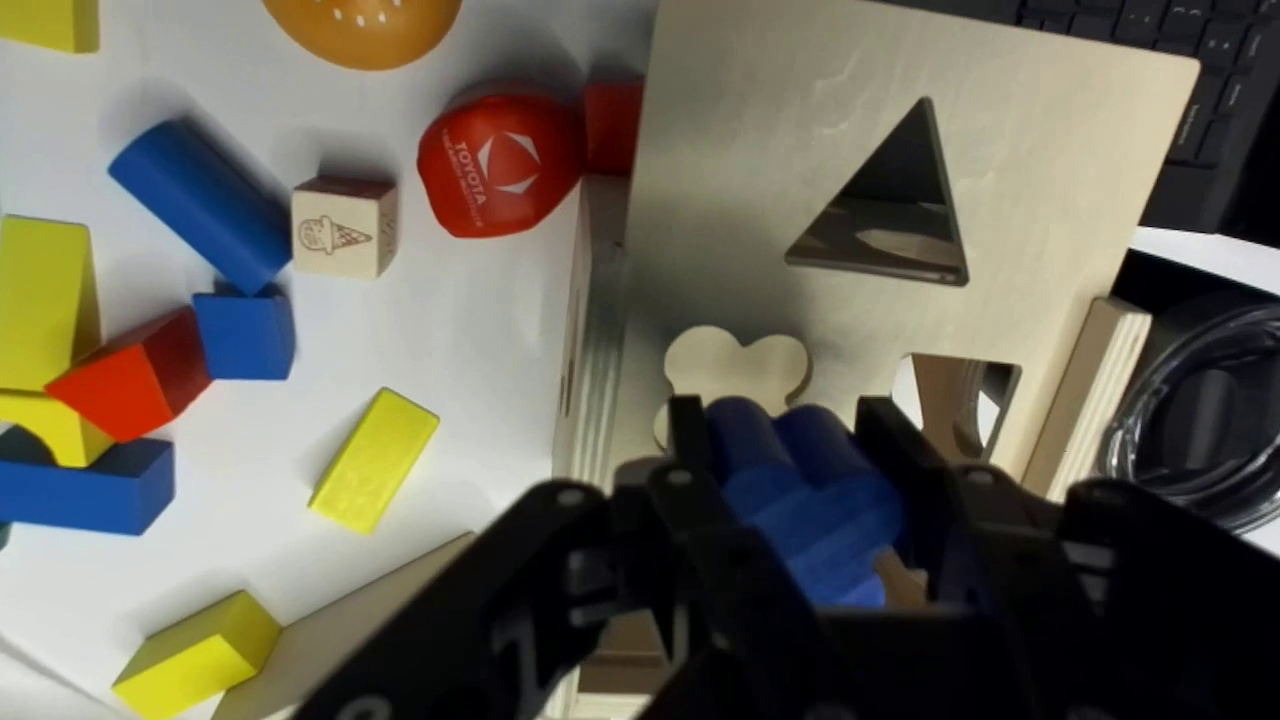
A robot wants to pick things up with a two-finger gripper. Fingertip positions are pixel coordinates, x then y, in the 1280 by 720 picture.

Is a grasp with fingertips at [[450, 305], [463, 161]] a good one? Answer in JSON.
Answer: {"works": false, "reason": "misses"}

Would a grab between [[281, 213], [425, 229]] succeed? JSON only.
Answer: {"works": true}

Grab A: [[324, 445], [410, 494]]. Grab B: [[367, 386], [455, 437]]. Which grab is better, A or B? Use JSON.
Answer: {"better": "A", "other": "slips"}

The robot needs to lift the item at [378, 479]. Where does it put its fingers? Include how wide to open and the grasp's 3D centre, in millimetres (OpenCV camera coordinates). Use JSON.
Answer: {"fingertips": [[319, 433], [426, 488]], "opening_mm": 51, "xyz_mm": [-119, 44, 322]}

